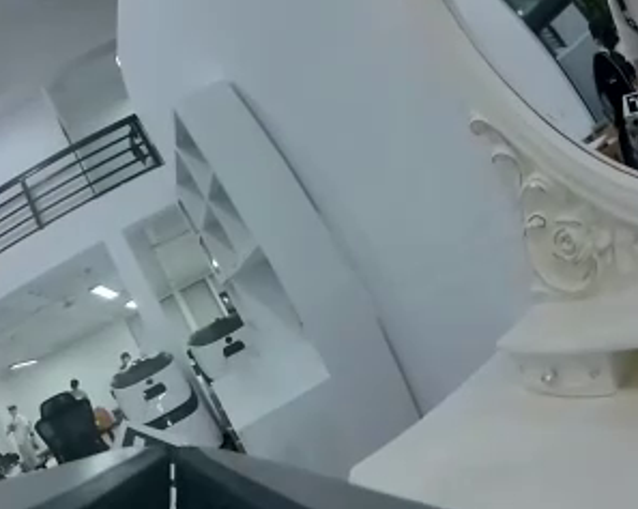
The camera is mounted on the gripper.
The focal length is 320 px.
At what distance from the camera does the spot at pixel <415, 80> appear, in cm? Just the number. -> 63.0
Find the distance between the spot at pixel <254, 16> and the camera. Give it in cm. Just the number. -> 87.9
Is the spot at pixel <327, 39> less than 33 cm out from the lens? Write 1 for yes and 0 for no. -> 0
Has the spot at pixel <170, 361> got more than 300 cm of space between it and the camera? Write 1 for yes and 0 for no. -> 0
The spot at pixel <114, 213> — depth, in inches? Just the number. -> 109.2
